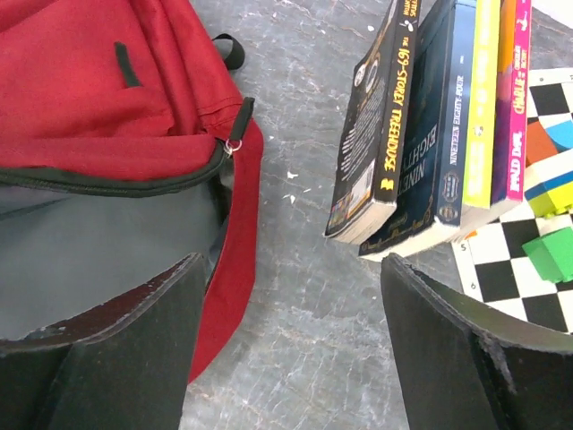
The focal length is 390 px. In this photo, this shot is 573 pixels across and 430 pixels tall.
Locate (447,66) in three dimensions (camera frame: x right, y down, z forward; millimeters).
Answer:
(111, -103, 264)

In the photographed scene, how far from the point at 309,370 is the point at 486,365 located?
0.297 metres

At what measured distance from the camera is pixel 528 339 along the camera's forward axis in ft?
0.220

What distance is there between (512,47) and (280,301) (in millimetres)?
279

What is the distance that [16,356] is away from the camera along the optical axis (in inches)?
1.93

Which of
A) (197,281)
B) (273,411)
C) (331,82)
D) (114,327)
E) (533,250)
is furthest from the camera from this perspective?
(331,82)

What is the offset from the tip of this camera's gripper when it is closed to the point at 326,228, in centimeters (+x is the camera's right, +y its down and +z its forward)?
(3.6, -0.4, 22.0)

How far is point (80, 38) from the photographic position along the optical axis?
1.134ft

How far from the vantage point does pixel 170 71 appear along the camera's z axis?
35.4cm

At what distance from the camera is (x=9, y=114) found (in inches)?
13.17

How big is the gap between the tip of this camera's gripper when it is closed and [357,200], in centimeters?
15.0

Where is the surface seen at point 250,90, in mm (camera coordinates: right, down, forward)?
(-38, -133, 416)

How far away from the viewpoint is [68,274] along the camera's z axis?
0.349 metres

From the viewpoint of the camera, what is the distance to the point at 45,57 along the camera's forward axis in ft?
1.133

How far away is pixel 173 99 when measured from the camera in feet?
1.166

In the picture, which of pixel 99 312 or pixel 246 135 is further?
pixel 246 135

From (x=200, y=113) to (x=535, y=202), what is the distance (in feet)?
1.106

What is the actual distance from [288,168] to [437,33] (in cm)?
17.7

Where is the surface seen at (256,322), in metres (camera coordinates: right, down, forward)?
(-0.027, 0.098, 0.351)

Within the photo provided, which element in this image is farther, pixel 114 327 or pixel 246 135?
pixel 246 135

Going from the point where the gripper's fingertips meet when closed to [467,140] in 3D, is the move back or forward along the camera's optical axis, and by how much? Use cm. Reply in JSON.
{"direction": "forward", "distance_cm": 10.9}

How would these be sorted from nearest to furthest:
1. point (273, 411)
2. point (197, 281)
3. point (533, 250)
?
point (197, 281) → point (273, 411) → point (533, 250)

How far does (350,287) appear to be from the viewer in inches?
14.19

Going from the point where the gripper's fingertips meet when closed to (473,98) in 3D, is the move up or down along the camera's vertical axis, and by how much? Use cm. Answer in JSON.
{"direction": "up", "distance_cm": 9.9}

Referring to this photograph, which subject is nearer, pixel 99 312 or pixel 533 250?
pixel 99 312

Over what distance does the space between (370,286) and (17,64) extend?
37.3cm

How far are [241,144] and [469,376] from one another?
27.8 centimetres
